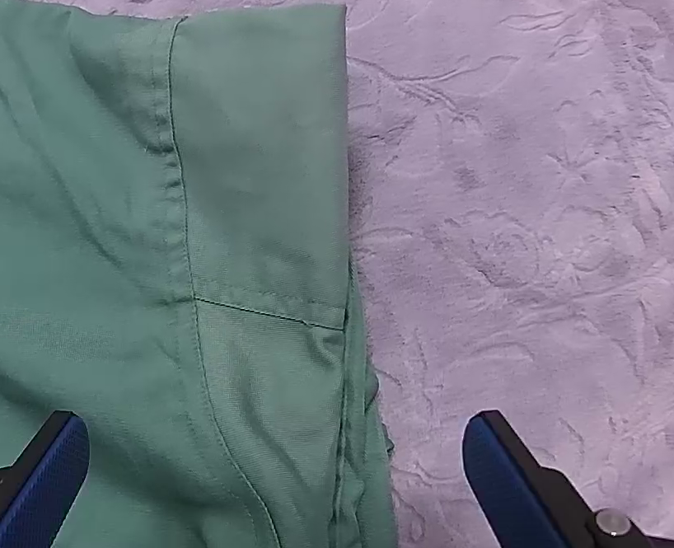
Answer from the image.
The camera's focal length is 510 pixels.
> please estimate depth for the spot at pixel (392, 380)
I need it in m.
roughly 0.225 m
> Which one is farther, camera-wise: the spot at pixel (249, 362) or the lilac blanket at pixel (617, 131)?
the lilac blanket at pixel (617, 131)
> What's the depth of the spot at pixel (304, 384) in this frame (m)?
roughly 0.193 m
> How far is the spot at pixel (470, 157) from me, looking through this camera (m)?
roughly 0.243 m
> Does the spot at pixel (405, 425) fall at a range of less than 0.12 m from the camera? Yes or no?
no
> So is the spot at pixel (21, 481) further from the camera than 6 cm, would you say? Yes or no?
yes
